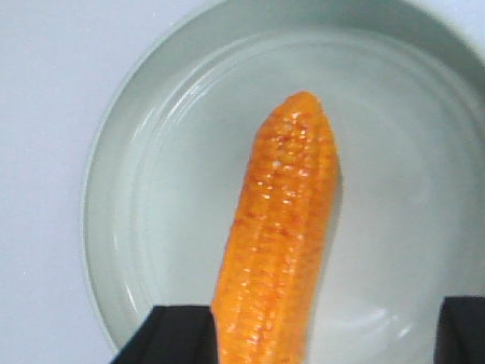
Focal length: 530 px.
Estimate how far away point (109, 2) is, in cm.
26.9
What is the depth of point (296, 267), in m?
0.201
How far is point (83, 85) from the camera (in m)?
0.272
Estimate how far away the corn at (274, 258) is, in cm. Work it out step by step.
Real span ≈ 3.7 cm
Edge pixels: (225, 250), (319, 267)
Span in the image = √((319 − 225)² + (267 − 250)²) = 96 px
Depth = focal length × real span ÷ span in the image = 530 × 3.7 ÷ 96 = 20.4 cm
